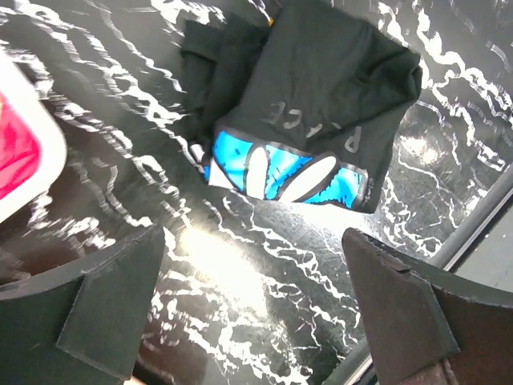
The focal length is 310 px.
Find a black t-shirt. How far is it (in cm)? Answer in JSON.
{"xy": [321, 72], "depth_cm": 34.5}
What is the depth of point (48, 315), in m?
0.07
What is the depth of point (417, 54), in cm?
34.6
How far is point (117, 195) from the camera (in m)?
0.36
